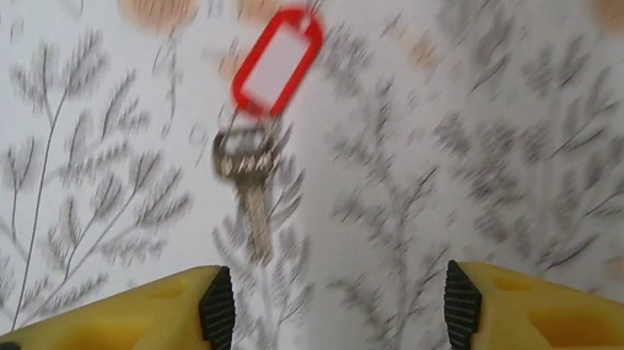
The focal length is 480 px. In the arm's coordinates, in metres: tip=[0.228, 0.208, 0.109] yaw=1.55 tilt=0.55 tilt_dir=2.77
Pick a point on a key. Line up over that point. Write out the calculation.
Key: at (245, 152)
Spot straight below the gripper: (285, 215)
Offset right in the picture: about -0.016 m
Offset up in the picture: about 0.025 m
Picture right, in the arm's axes = (cos(yaw), sin(yaw)) = (cos(1.55), sin(1.55)) = (0.021, 1.000)
Picture up, in the arm's axes = (-sin(yaw), cos(yaw)) = (-1.000, 0.021)
Move = offset right * picture right + offset up * picture up = -0.016 * (0.021, 1.000) + 0.025 * (-1.000, 0.021) = (-0.025, -0.015) m
Goal = tip + move = (0.228, 0.208) + (-0.025, -0.015) = (0.203, 0.193) m
Length of the move = sqrt((-0.025)^2 + (-0.015)^2) = 0.029 m
Already lined up (within 0.02 m)? 0.029 >= 0.02, so no
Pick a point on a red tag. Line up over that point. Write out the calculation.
Red tag: at (272, 73)
Spot straight below the gripper: (285, 215)
Offset right in the picture: about -0.005 m
Offset up in the picture: about 0.055 m
Picture right, in the arm's axes = (cos(yaw), sin(yaw)) = (cos(1.55), sin(1.55)) = (0.021, 1.000)
Picture up, in the arm's axes = (-sin(yaw), cos(yaw)) = (-1.000, 0.021)
Move = offset right * picture right + offset up * picture up = -0.005 * (0.021, 1.000) + 0.055 * (-1.000, 0.021) = (-0.055, -0.004) m
Goal = tip + move = (0.228, 0.208) + (-0.055, -0.004) = (0.173, 0.204) m
Length of the move = sqrt((-0.055)^2 + (-0.004)^2) = 0.055 m
Already lined up (within 0.02 m)? 0.055 >= 0.02, so no
